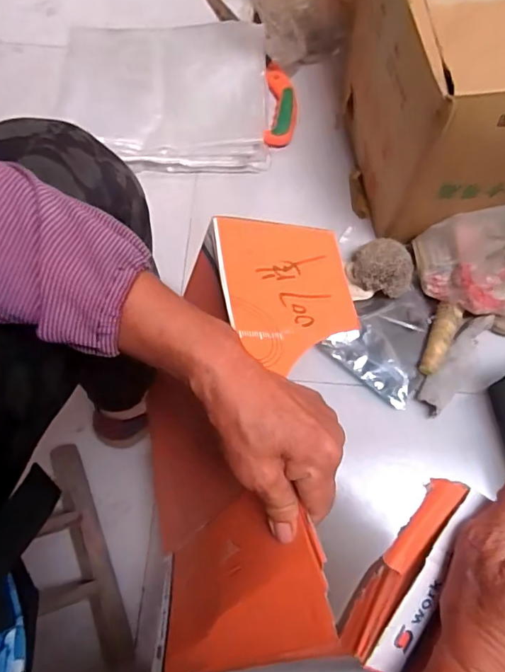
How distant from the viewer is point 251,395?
274 mm

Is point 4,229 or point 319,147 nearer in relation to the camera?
point 4,229

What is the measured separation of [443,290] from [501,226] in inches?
4.53

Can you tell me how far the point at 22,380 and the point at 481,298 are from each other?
60.1 cm

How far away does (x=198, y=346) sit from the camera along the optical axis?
27.4 cm

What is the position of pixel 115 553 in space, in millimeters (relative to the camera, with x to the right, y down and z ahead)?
(-186, 302, 661)

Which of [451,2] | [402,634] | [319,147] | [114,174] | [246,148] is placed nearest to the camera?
[402,634]

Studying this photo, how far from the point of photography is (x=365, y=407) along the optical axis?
2.365ft

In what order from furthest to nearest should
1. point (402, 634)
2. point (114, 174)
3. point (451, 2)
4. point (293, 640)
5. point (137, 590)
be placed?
point (137, 590) → point (451, 2) → point (114, 174) → point (293, 640) → point (402, 634)

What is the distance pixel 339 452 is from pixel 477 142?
47.5cm

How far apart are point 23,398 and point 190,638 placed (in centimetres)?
24.7

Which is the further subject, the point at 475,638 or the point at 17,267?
the point at 17,267

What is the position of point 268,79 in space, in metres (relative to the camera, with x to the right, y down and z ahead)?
(0.031, -0.443, 0.894)

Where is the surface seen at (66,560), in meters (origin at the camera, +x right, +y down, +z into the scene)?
(-0.252, 0.308, 0.656)

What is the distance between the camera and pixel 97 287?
26.8 cm

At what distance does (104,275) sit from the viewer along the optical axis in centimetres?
27.0

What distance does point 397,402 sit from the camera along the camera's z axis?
0.694 meters

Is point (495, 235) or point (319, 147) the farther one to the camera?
point (319, 147)

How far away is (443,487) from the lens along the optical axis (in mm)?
258

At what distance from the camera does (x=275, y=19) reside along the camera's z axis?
0.833 metres

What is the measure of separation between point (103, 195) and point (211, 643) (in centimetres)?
33.9

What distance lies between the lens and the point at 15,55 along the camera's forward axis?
97.2 centimetres

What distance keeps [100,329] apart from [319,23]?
2.734 ft
